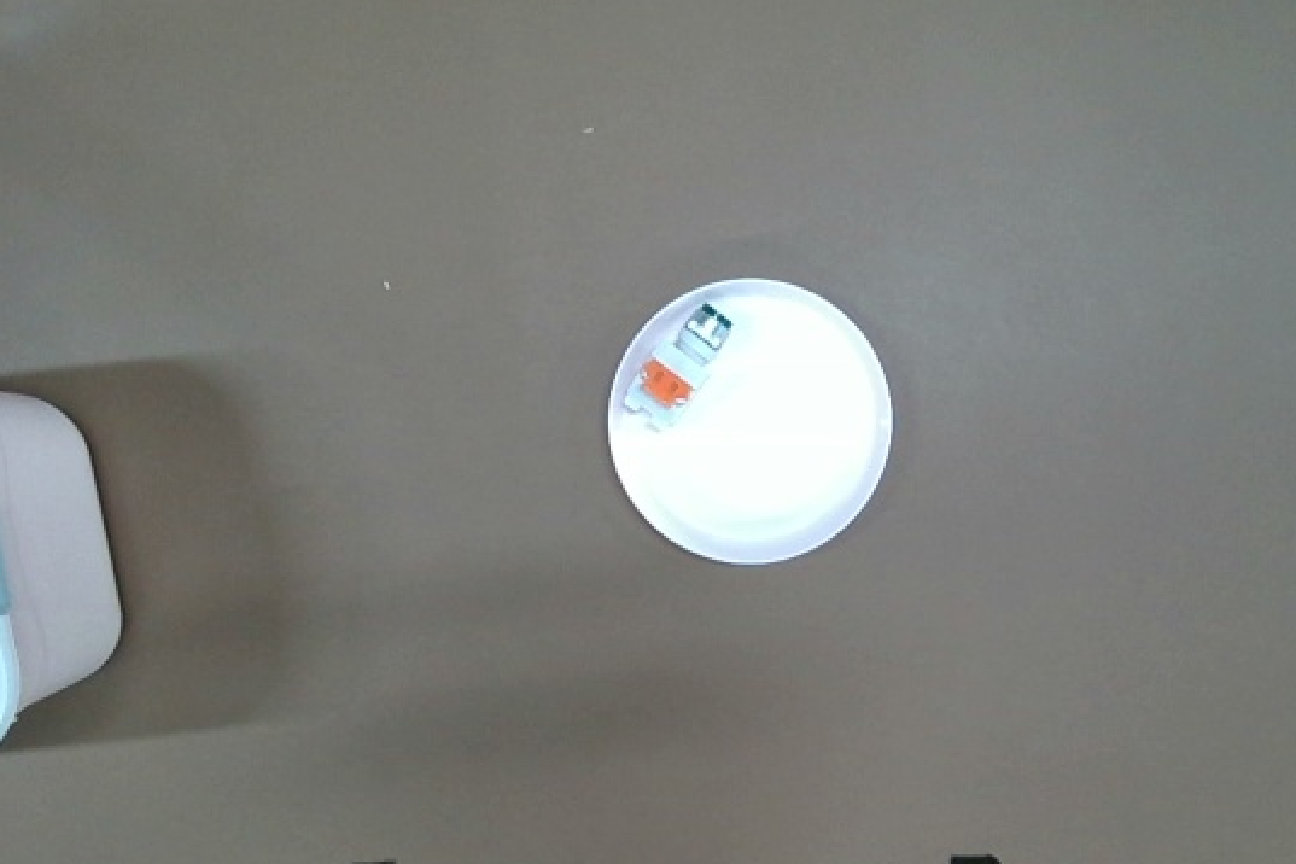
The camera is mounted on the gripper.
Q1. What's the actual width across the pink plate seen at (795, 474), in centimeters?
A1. It measures about 18.7 cm.

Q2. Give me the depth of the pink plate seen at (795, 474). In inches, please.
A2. Looks like 24.7 in.

